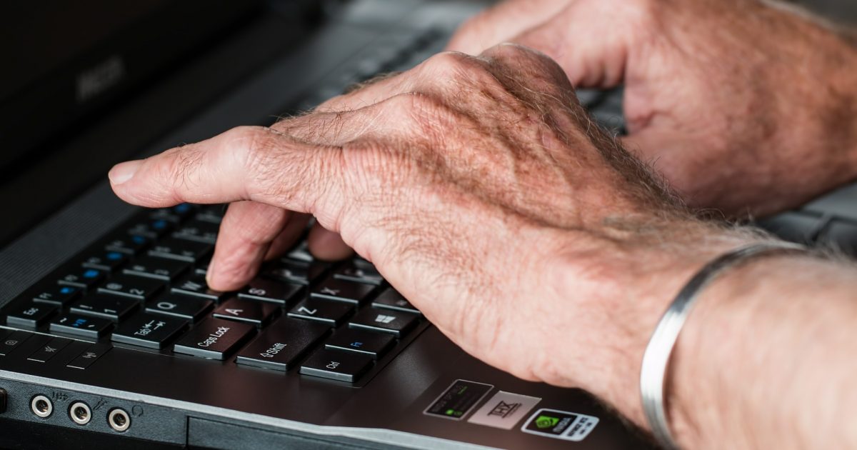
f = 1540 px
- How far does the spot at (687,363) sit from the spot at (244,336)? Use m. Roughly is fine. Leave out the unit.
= 0.14
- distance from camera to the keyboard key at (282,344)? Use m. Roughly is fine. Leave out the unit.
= 0.47
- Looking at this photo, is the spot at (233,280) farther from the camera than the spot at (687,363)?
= yes
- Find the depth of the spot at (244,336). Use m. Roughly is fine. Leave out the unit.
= 0.47
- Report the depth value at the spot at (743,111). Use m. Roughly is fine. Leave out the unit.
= 0.57
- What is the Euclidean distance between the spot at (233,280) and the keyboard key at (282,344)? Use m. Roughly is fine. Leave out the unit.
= 0.04
